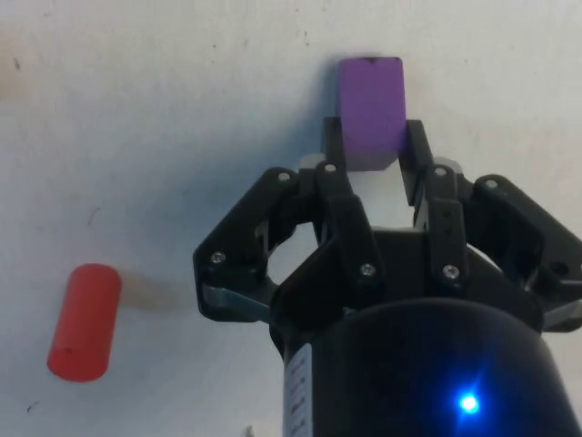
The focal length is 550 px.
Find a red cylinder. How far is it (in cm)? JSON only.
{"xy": [84, 331], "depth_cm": 27.6}
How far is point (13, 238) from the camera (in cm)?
29.7
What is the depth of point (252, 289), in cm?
15.8
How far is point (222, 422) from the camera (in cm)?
42.4
